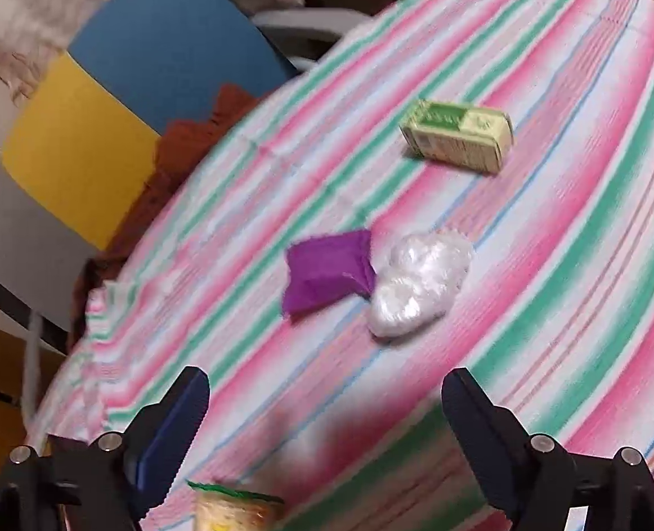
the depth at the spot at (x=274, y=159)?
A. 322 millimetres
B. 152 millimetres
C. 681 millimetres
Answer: A
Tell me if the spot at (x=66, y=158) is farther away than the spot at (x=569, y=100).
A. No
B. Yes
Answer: B
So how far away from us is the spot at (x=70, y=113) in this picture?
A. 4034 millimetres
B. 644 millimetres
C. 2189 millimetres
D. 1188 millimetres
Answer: B
